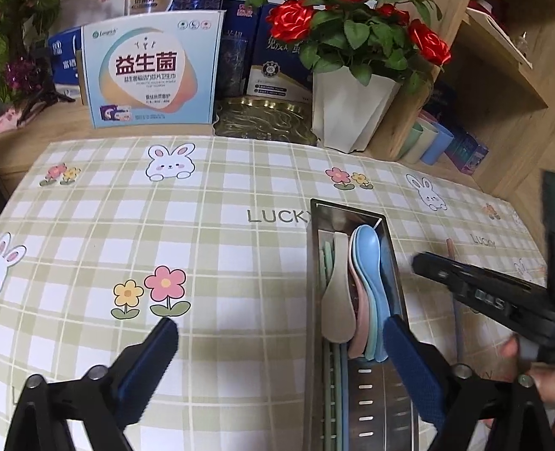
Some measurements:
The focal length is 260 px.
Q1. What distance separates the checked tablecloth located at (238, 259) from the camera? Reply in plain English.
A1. Its depth is about 10.6 inches.

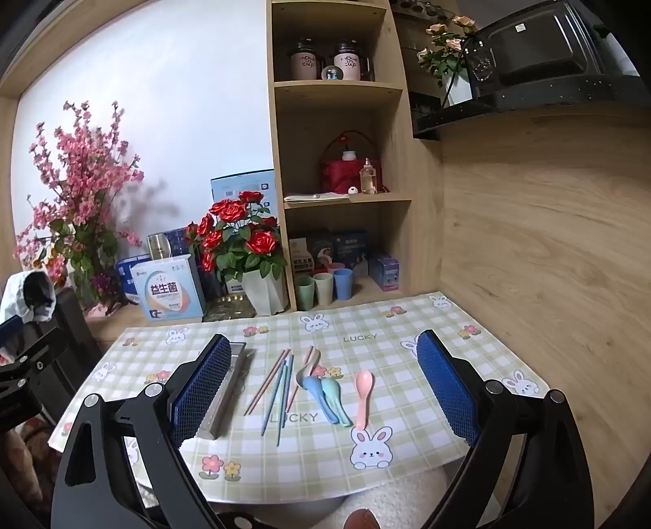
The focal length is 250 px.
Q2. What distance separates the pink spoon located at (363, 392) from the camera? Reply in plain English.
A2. Its depth is about 18.3 inches.

